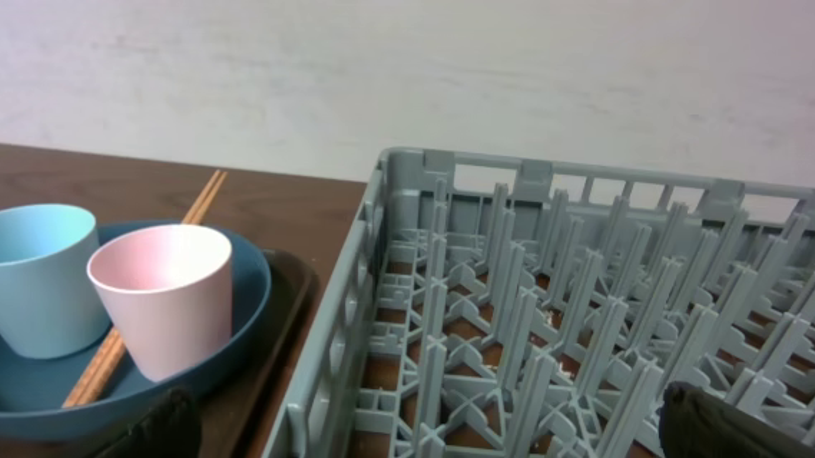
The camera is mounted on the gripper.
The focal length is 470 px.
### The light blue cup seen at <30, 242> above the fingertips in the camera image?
Yes.

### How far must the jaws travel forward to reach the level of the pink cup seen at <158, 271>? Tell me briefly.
0.20 metres.

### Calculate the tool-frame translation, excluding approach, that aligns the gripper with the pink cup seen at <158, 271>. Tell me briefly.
It's 0.17 metres left and 0.06 metres down.

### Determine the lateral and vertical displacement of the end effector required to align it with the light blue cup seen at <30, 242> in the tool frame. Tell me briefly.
Shift 0.26 metres left and 0.05 metres down.

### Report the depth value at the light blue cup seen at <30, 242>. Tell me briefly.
About 0.31 metres from the camera.

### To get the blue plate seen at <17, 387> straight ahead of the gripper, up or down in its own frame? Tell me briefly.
You'd move down.

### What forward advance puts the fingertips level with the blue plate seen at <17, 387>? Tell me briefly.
0.15 metres in the pointing direction.

